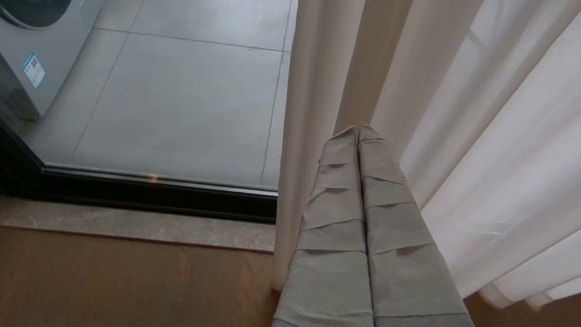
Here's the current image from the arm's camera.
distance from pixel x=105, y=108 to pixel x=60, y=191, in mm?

350 mm

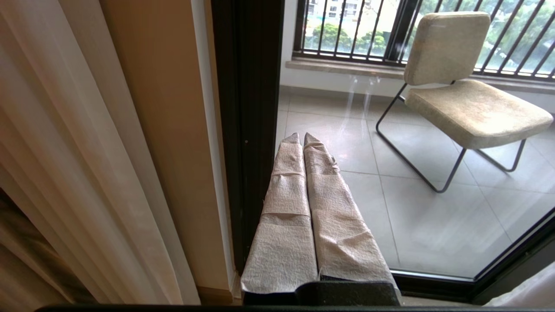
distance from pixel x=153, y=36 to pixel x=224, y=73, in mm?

129 mm

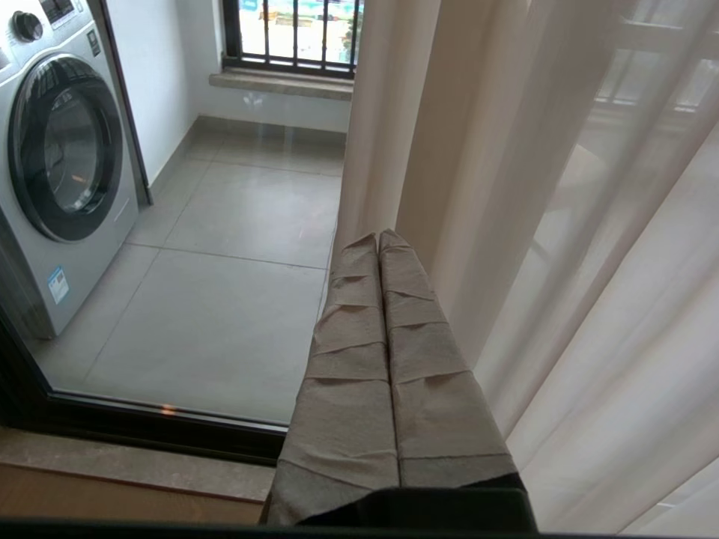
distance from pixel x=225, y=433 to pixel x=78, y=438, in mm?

400 mm

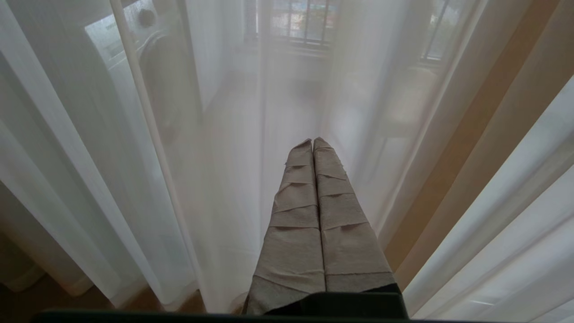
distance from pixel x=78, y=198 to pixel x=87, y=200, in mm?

24 mm

